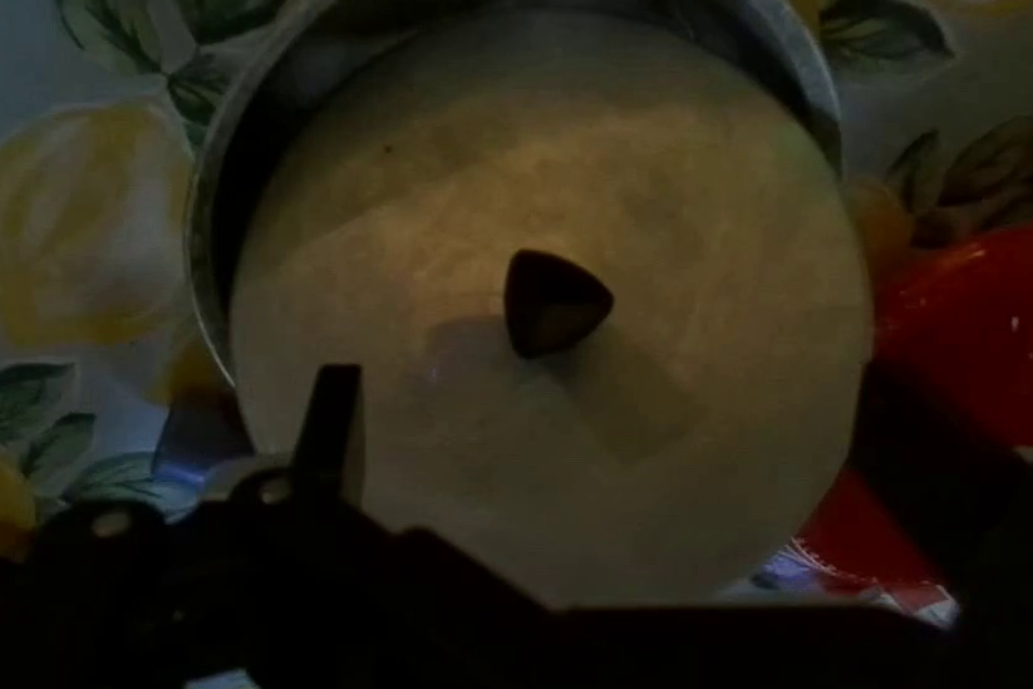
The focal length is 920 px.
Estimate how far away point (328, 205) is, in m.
0.222
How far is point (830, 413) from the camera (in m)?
0.210
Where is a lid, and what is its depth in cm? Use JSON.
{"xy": [618, 463], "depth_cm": 21.0}
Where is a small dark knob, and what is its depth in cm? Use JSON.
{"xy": [556, 296], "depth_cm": 18.0}
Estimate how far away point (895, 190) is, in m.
0.298
